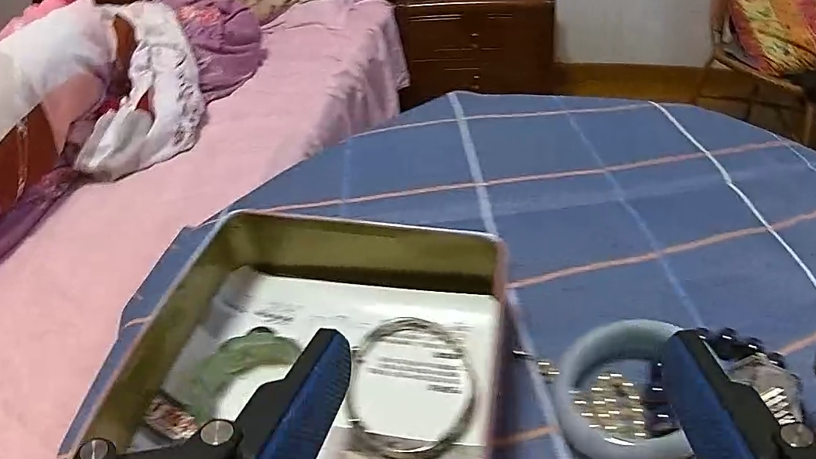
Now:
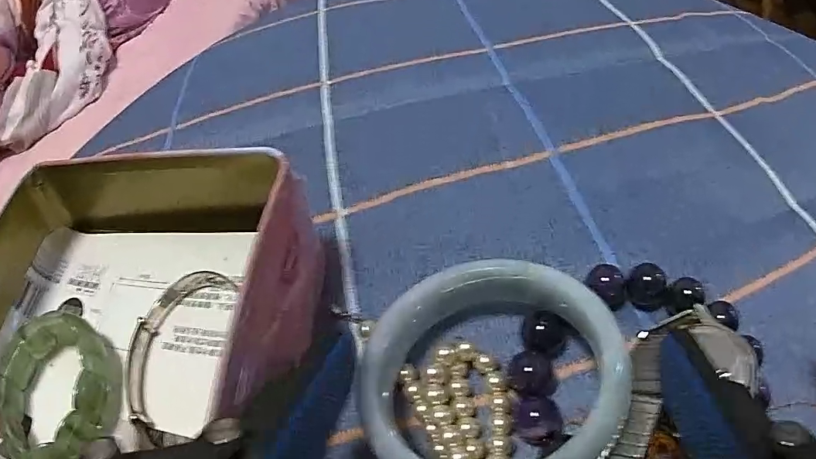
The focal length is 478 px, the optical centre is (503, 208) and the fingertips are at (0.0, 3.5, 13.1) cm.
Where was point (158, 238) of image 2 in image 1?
[348, 287]
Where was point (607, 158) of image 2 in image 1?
[697, 259]
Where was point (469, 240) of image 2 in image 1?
[608, 310]
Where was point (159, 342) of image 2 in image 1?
[365, 367]
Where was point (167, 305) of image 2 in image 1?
[372, 340]
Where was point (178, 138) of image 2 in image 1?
[353, 210]
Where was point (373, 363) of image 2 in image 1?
[558, 385]
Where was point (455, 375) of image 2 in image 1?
[608, 394]
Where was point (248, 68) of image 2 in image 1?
[404, 160]
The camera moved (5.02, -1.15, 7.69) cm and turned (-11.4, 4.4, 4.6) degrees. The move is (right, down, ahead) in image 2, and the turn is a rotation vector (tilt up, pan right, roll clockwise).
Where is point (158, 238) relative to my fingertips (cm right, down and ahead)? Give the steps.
Same point in image 1: (348, 287)
Lens distortion: too large to triangulate
Depth by eye: about 16.2 cm
Right of the camera: about -14.5 cm
Down from the camera: about 1.2 cm
From the fingertips = (right, down, depth) - fingertips = (-14.5, 1.2, 16.2) - (0.0, 3.5, 13.1) = (-14.5, -2.3, 3.1) cm
Is that point where the fingertips would close? no
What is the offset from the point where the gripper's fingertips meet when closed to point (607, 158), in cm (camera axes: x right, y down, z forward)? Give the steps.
Same point in image 1: (697, 259)
Lens distortion: too large to triangulate
Depth by eye: about 20.2 cm
Right of the camera = (x - centre x) * depth / focal length = (607 - 503) * 20.2 / 478 = 4.4 cm
Down from the camera = (y - centre y) * depth / focal length = (158 - 208) * 20.2 / 478 = -2.1 cm
From the fingertips = (right, down, depth) - fingertips = (4.4, -2.1, 20.2) - (0.0, 3.5, 13.1) = (4.4, -5.6, 7.1) cm
Is that point where the fingertips would close? no
